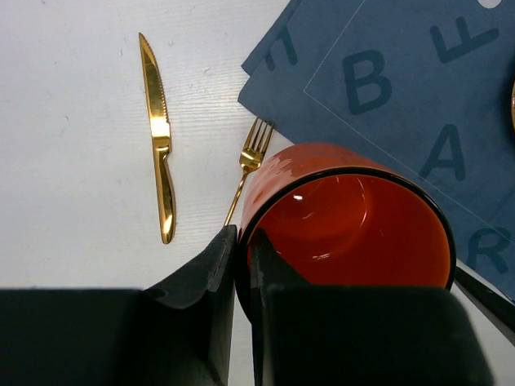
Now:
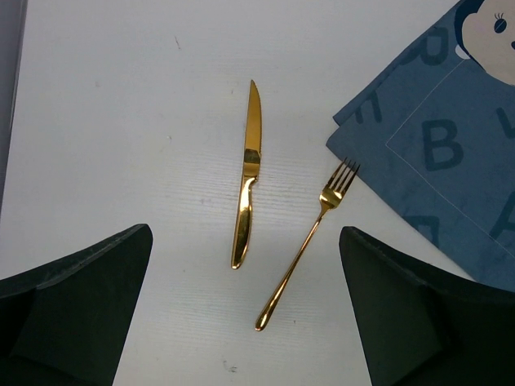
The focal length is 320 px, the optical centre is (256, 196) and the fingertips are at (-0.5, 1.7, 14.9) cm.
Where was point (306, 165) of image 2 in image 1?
[220, 127]
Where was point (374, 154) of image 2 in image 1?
[291, 104]
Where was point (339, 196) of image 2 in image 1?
[259, 157]
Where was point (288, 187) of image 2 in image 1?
[205, 154]
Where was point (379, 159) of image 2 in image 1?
[297, 109]
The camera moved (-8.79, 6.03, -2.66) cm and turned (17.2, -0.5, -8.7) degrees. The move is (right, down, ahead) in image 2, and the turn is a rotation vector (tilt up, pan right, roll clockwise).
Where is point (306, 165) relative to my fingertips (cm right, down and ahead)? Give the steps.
Match in image 1: (220, 127)
Lens distortion: small
Without the rotation = (220, 127) rotated by (-17.2, 0.5, 8.7) degrees = (227, 219)
Disparity in x = 227 - 306 = -79 px
Pixels from centre = 227 - 256 = -29 px
Depth = (focal length * move right - pixels from centre * move ahead) / disparity = (320 * (-8.79) - (-29) * (-2.66)) / (-79) = (-2812.8 - 77.14) / (-79) = -2889.94 / (-79) = 36.6 cm
Right of the camera = (x - centre x) * depth / focal length = (306 - 256) * 36.6 / 320 = 5.7 cm
Down from the camera = (y - centre y) * depth / focal length = (165 - 196) * 36.6 / 320 = -3.5 cm
Offset = (right, down, depth) - fingertips = (5.7, -3.5, 36.6) - (-0.5, 1.7, 14.9) = (6.2, -5.2, 21.7) cm
Between the fingers? no
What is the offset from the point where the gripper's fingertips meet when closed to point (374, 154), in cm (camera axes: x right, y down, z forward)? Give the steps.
Match in image 1: (291, 104)
Lens distortion: small
Without the rotation = (291, 104) rotated by (-17.2, 0.5, 8.7) degrees = (298, 208)
Disparity in x = 298 - 374 = -76 px
Pixels from centre = 298 - 256 = 42 px
Depth = (focal length * move right - pixels from centre * move ahead) / disparity = (320 * (-8.79) - 42 * (-2.66)) / (-76) = (-2812.8 - (-111.72)) / (-76) = -2701.08 / (-76) = 35.5 cm
Right of the camera = (x - centre x) * depth / focal length = (374 - 256) * 35.5 / 320 = 13.1 cm
Down from the camera = (y - centre y) * depth / focal length = (154 - 196) * 35.5 / 320 = -4.7 cm
Offset = (right, down, depth) - fingertips = (13.1, -4.7, 35.5) - (-0.5, 1.7, 14.9) = (13.6, -6.4, 20.6) cm
Between the fingers? no
